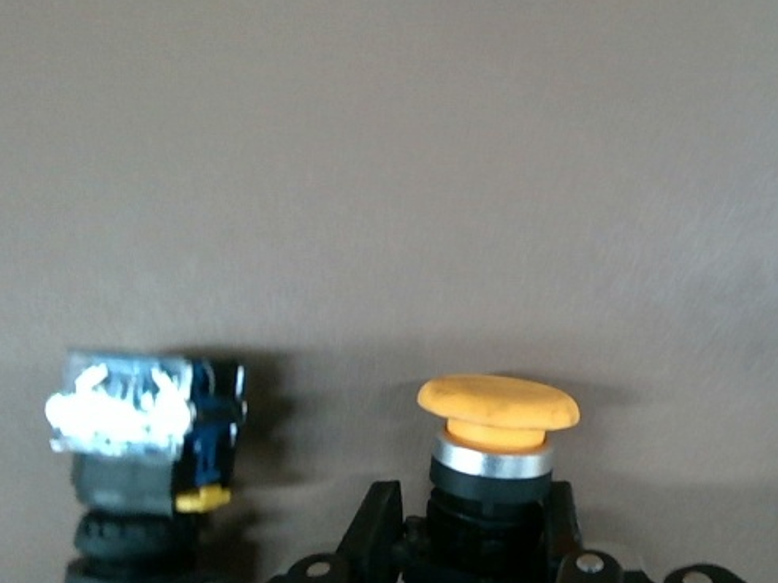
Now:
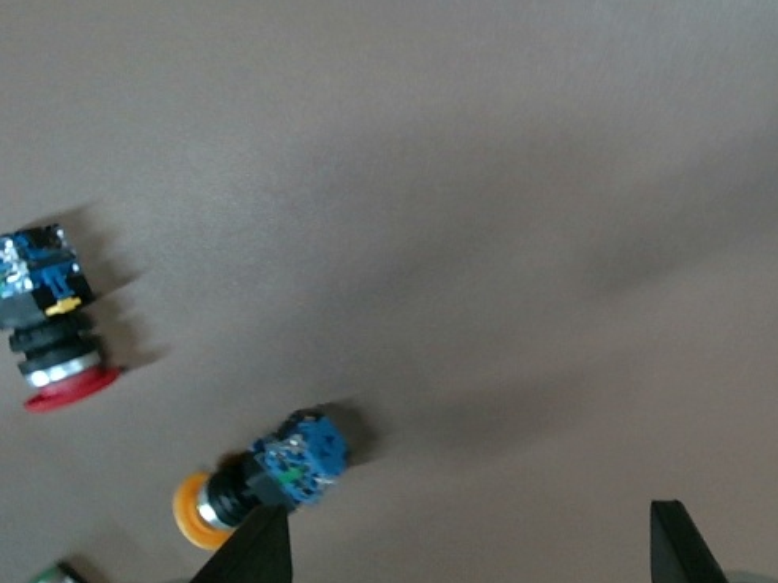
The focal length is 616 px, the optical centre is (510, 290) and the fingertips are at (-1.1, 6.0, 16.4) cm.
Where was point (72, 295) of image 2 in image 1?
[217, 480]
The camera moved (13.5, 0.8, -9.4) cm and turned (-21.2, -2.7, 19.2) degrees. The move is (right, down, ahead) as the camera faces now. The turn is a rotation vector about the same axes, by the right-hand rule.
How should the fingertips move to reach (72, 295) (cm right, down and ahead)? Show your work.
Match in image 1: (217, 480)
Lens distortion: small
Corrected for the turn = (217, 480) rotated by (21.2, 2.7, -19.2) degrees = (305, 322)
Disparity in x = 305 − 72 = 233 px
Pixels from centre = 305 − 510 = -205 px
Depth = (focal length × move right − pixels from centre × move ahead) ÷ disparity = (616 × 13.5 − (-205) × (-9.4)) ÷ 233 = (8316 − 1927) ÷ 233 = 6389 ÷ 233 = 27.4 cm
Right of the camera ≈ -19.8 cm
Down from the camera ≈ 0.2 cm
From the fingertips = (right, down, depth) − fingertips = (-19.8, 0.2, 27.4) − (-1.1, 6.0, 16.4) = (-18.7, -5.8, 11.0) cm
Between the fingers? no
